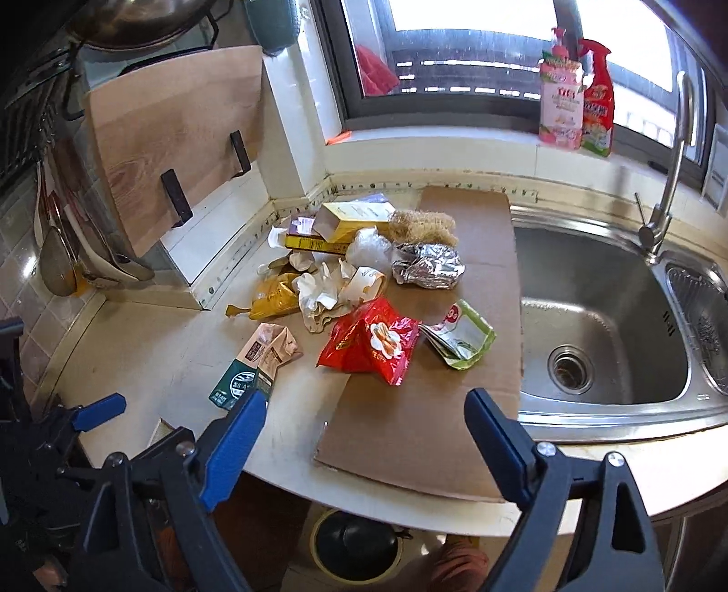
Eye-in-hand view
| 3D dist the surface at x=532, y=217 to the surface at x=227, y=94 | 54 cm. |
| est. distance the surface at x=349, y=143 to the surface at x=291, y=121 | 13 cm. |
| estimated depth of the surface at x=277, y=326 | 29 cm. |
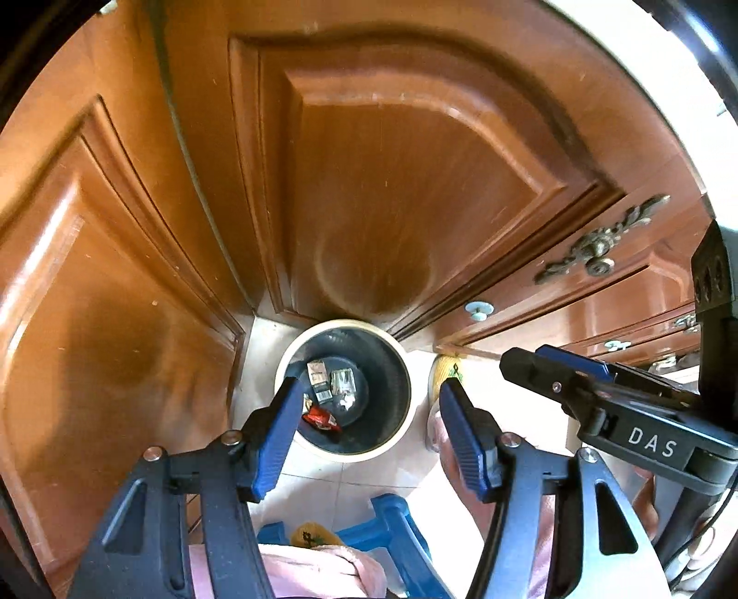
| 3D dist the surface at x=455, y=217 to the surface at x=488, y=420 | 17 cm. |
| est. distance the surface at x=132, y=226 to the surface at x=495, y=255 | 30 cm. |
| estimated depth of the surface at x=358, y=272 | 33 cm. |
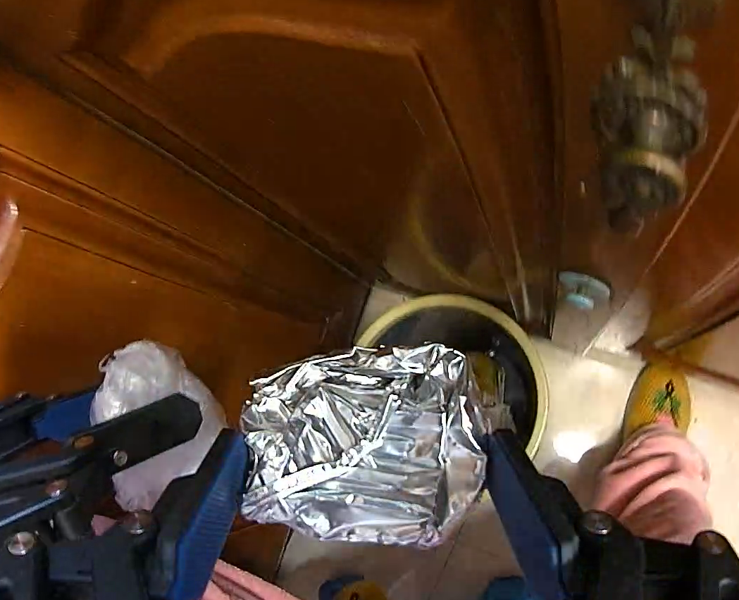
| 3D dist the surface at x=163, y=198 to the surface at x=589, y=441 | 65 cm. |
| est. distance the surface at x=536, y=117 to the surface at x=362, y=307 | 62 cm. |
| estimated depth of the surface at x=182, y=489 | 8 cm. |
